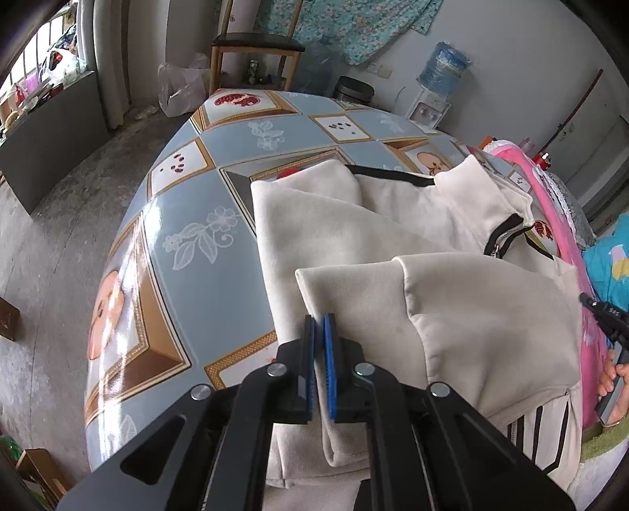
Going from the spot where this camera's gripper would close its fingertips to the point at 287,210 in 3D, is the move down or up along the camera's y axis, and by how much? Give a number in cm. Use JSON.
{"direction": "up", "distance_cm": 7.0}

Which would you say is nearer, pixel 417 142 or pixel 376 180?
pixel 376 180

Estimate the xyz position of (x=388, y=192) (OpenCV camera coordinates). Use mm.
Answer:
(71, -67, 215)

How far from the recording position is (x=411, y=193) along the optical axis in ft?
0.742

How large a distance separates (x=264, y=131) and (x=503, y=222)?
278mm

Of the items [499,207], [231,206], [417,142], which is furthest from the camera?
[417,142]

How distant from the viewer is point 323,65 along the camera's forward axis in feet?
3.756

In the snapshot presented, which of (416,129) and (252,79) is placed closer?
(416,129)

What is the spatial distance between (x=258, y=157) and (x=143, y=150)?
37.52 inches

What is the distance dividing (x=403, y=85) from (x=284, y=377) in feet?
6.282

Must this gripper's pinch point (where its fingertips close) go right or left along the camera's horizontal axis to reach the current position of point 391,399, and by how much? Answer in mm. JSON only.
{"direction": "right", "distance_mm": 23}

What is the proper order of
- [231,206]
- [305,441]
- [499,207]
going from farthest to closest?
[499,207], [231,206], [305,441]

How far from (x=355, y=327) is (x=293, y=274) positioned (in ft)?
0.158

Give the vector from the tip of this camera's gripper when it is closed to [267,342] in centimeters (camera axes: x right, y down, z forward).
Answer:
(-2.7, 1.2, 0.2)

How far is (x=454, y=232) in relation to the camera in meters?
0.214

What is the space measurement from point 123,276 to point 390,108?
6.305ft

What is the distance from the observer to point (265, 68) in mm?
1197

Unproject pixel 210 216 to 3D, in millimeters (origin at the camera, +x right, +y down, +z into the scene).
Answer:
(-76, -33, 161)

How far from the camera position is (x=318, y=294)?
0.416 feet

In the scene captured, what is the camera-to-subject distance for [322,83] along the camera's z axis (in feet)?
4.095

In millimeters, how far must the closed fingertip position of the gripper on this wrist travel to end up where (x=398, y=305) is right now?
52

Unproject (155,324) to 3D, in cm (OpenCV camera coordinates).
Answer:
(-9.4, 3.7, 11.7)

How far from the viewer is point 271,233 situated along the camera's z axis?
0.152m

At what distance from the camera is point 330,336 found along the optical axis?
0.326ft

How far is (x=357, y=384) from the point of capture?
73 millimetres

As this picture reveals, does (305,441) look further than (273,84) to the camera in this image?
No

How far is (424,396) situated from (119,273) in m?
0.191
